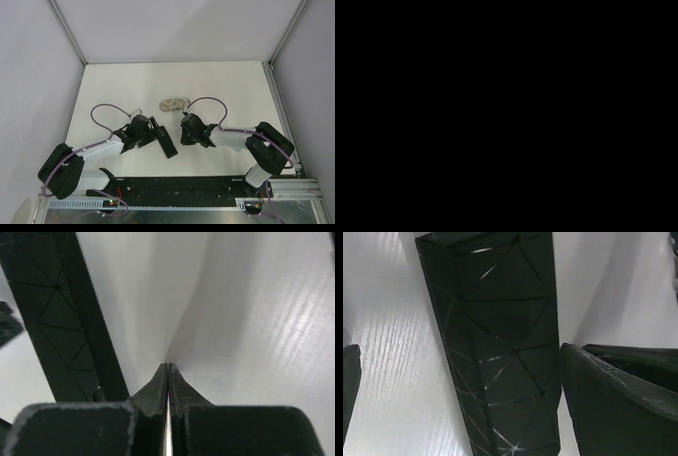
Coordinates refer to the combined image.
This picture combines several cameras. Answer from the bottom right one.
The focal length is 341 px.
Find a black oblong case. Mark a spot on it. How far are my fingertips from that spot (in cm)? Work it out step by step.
Where the fingertips would meet: at (459, 355), depth ≈ 14.9 cm
Black oblong case: at (499, 355), depth ≈ 16.2 cm
Forward = object depth - fingertip depth = 16.2 - 14.9 = 1.3 cm
Right of the fingertips ≈ 1.9 cm
Down from the fingertips ≈ 0.1 cm
Total distance = sqrt(forward^2 + right^2 + down^2) = sqrt(1.3^2 + 1.9^2 + 0.1^2) = 2.3 cm
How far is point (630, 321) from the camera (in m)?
0.269
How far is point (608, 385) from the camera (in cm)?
10.3
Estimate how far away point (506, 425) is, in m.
0.181
